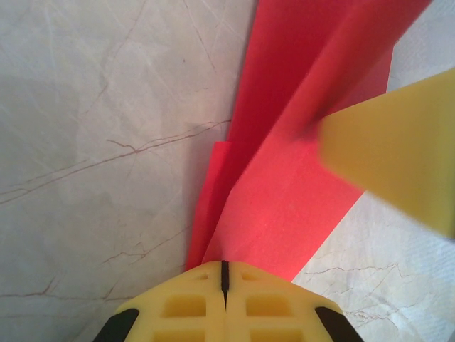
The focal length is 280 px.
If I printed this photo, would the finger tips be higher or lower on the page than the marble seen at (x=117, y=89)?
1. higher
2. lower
2

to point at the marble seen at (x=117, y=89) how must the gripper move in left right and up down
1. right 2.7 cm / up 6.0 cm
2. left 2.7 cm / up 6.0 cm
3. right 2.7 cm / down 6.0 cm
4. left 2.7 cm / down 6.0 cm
2

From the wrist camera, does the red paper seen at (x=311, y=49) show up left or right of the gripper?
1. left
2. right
2

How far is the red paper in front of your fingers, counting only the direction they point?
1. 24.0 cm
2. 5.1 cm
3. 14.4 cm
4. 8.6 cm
2

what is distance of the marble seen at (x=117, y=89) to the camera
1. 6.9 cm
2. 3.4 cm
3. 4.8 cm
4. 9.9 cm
1

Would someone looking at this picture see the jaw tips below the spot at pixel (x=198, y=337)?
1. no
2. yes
1

